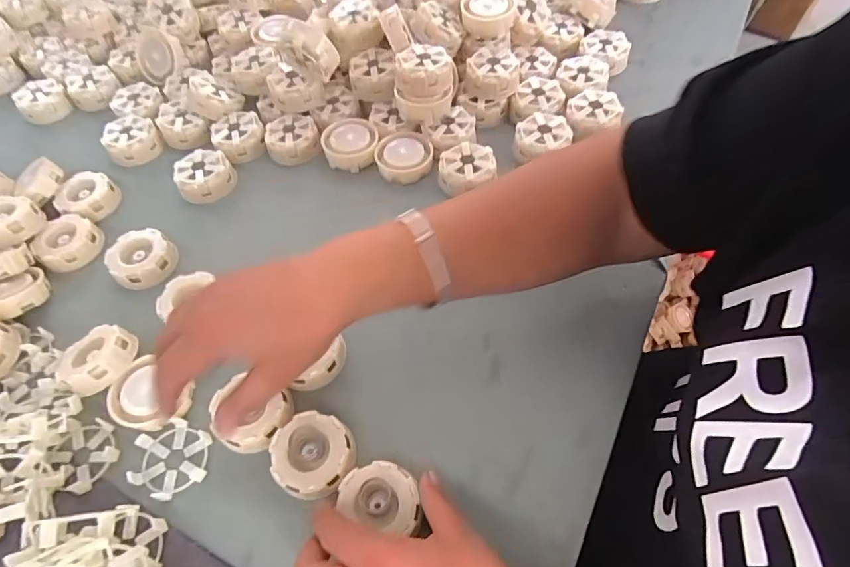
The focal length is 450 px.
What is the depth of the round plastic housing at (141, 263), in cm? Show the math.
Edge pixels: (103, 258), (179, 258)
Actual size ≈ 7.7 cm
Apparent size = 179 − 103 = 76 px
Distance from the camera = focal length × actual size / apparent size = 450 × 7.7 / 76 = 45.6 cm
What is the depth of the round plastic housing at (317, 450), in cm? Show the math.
Edge pixels: (312, 410), (312, 501)
Actual size ≈ 6.9 cm
Apparent size = 501 − 410 = 91 px
Distance from the camera = focal length × actual size / apparent size = 450 × 6.9 / 91 = 34.1 cm
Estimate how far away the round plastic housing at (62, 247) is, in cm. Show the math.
Edge pixels: (44, 268), (91, 221)
Actual size ≈ 6.9 cm
Apparent size = √((91 − 44)² + (268 − 221)²) = 66 px
Distance from the camera = focal length × actual size / apparent size = 450 × 6.9 / 66 = 47.0 cm
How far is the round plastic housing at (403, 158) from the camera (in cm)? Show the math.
Edge pixels: (374, 158), (433, 158)
Actual size ≈ 6.5 cm
Apparent size = 433 − 374 = 59 px
Distance from the camera = focal length × actual size / apparent size = 450 × 6.5 / 59 = 49.6 cm
